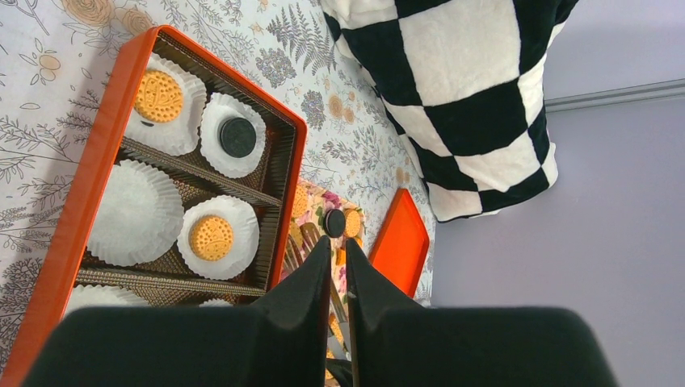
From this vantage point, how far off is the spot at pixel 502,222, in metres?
0.934 m or so.
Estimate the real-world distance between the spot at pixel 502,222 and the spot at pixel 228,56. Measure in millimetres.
805 mm
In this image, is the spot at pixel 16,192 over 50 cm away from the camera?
No
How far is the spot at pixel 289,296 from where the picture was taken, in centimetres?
Looks like 8.2 cm.
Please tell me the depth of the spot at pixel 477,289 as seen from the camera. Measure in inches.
Looks like 36.6 in.
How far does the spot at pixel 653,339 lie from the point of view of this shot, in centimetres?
About 71.5 cm.
